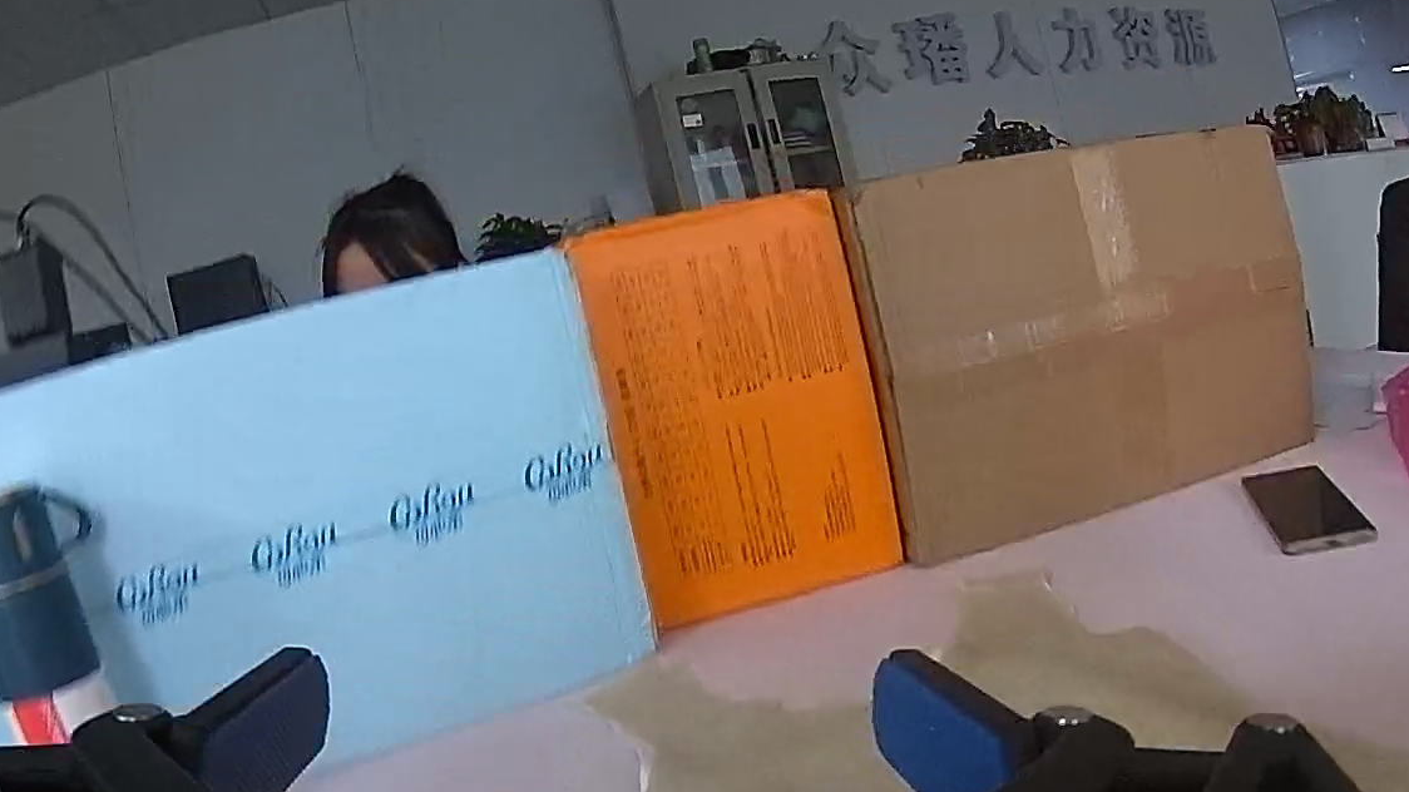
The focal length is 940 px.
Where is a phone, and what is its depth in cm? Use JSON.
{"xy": [1310, 509], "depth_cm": 51.5}
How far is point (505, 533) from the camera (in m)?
0.589
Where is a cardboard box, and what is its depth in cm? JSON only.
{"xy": [1084, 336], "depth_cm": 63.4}
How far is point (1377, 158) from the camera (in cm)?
278.5
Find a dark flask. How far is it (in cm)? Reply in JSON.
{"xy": [19, 612], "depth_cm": 40.4}
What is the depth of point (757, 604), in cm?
68.2
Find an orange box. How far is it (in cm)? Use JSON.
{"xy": [746, 399], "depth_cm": 66.6}
